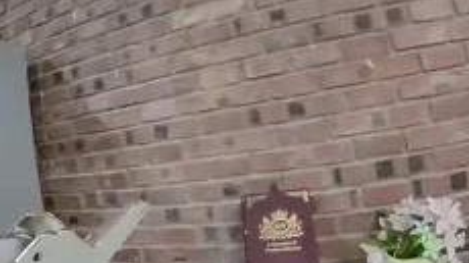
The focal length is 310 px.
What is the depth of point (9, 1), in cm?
107.1
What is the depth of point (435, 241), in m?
0.440
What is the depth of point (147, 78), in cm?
85.3
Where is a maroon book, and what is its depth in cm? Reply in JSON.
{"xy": [280, 219], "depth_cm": 66.4}
